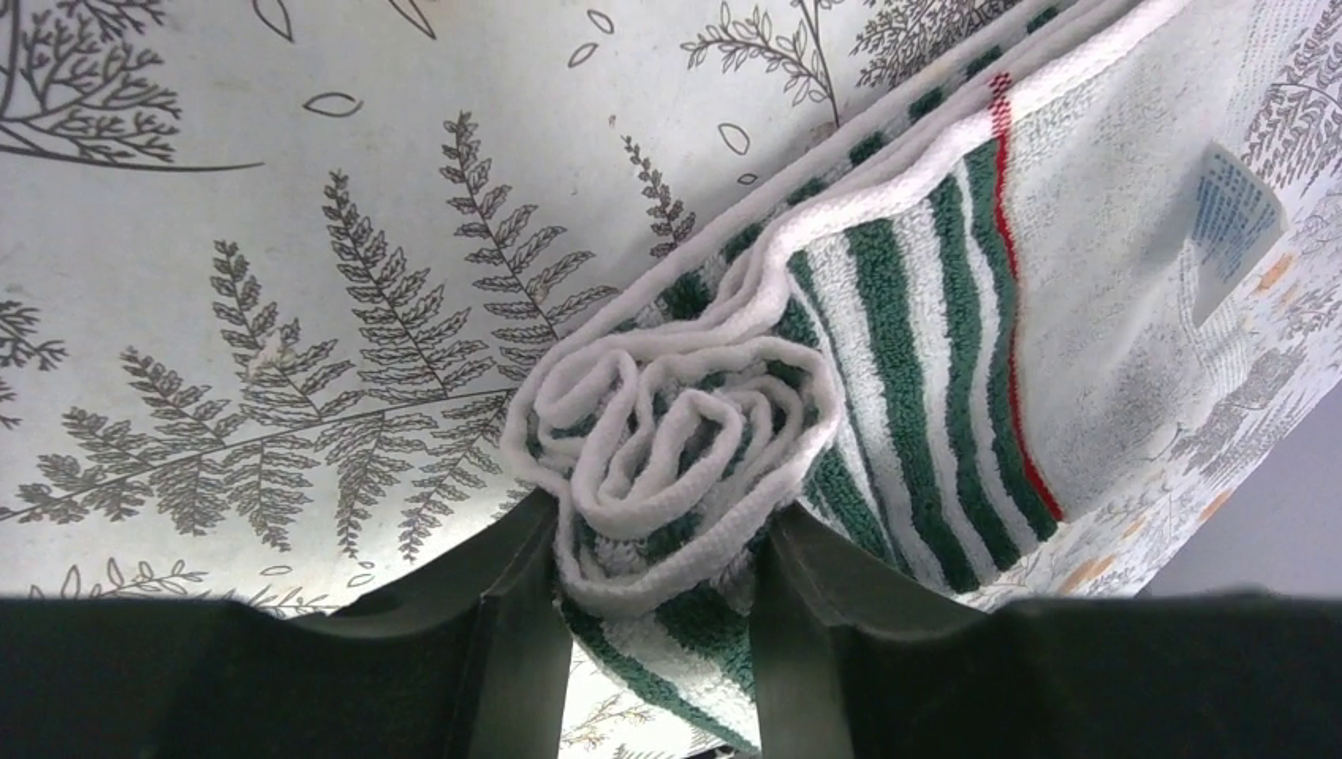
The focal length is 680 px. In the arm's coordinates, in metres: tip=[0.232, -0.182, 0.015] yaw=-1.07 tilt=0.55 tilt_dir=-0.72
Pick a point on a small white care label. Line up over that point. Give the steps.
Small white care label: pixel (1236, 233)
Going straight down, the gripper lands at: (632, 435)
Gap right in the image ≈ 0.164 m
Gap up in the image ≈ 0.027 m
Image right, in the arm's axes = (cos(yaw), sin(yaw)) = (cos(-1.07), sin(-1.07)) = (0.480, -0.877)
Image up, in the arm's axes = (-sin(yaw), cos(yaw)) = (0.877, 0.480)
Move = gap right × image right + gap up × image up = 0.164 × (0.480, -0.877) + 0.027 × (0.877, 0.480) = (0.102, -0.131) m
Goal = tip + move = (0.232, -0.182) + (0.102, -0.131) = (0.334, -0.313) m
Length of the move = √(0.102² + (-0.131)²) = 0.166 m
Lined up already (within 0.02 m)? 0.166 ≥ 0.02, so no
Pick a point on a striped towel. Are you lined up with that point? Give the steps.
Striped towel: pixel (915, 356)
Going straight down, the gripper lands at: (632, 435)
Gap right in the image ≈ 0.063 m
Gap up in the image ≈ 0.015 m
Image right, in the arm's axes = (cos(yaw), sin(yaw)) = (cos(-1.07), sin(-1.07)) = (0.480, -0.877)
Image up, in the arm's axes = (-sin(yaw), cos(yaw)) = (0.877, 0.480)
Move = gap right × image right + gap up × image up = 0.063 × (0.480, -0.877) + 0.015 × (0.877, 0.480) = (0.043, -0.048) m
Goal = tip + move = (0.232, -0.182) + (0.043, -0.048) = (0.275, -0.230) m
Length of the move = √(0.043² + (-0.048)²) = 0.064 m
Lined up (within 0.02 m)? 0.064 ≥ 0.02, so no
